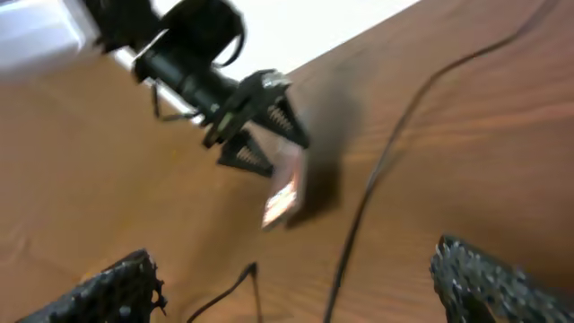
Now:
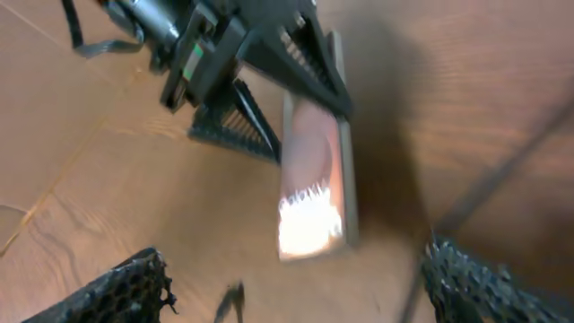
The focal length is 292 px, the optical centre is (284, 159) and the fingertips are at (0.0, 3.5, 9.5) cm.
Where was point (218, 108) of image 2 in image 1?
[236, 146]
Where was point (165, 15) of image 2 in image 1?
[211, 100]
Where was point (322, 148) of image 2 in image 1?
[292, 165]
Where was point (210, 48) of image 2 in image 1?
[234, 116]
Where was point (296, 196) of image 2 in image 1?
[276, 195]
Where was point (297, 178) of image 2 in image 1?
[278, 185]
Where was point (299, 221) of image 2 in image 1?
[275, 205]
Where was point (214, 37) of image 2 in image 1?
[237, 111]
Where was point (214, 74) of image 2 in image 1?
[236, 128]
